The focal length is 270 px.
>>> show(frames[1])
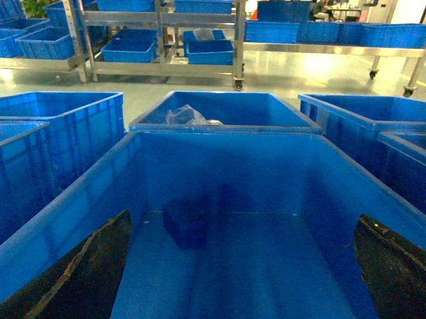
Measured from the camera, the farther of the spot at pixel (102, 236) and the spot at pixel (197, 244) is the spot at pixel (197, 244).
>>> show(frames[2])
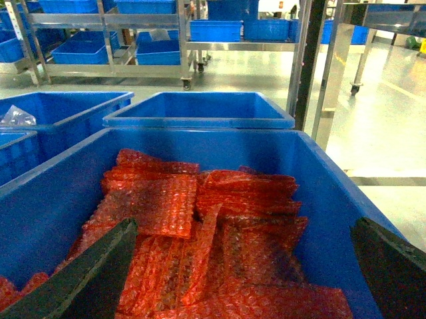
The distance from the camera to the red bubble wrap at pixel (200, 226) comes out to 13.4 inches.
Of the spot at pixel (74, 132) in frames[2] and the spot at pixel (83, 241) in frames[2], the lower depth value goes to the spot at pixel (83, 241) in frames[2].
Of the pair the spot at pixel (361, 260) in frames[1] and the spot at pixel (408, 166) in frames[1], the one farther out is the spot at pixel (408, 166) in frames[1].
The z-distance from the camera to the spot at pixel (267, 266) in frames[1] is 15.4 inches.
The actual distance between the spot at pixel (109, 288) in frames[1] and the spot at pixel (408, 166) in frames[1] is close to 17.9 inches.
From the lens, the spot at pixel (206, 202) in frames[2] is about 14.6 inches away.
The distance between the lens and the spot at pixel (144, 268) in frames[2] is 10.7 inches.
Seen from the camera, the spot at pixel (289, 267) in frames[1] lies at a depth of 15.3 inches.
